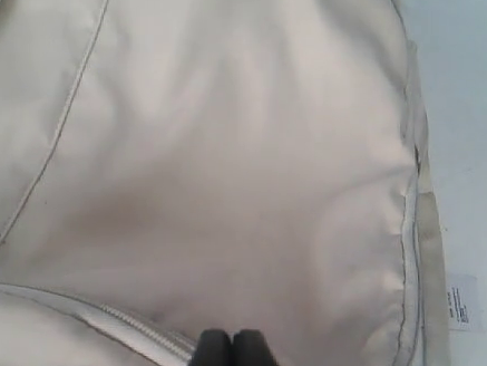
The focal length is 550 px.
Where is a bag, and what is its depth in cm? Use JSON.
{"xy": [194, 156], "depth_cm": 35.2}
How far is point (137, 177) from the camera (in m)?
0.34
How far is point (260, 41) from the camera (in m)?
0.38
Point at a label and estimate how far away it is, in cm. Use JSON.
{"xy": [461, 290], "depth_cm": 47.7}
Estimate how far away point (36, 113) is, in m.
0.32
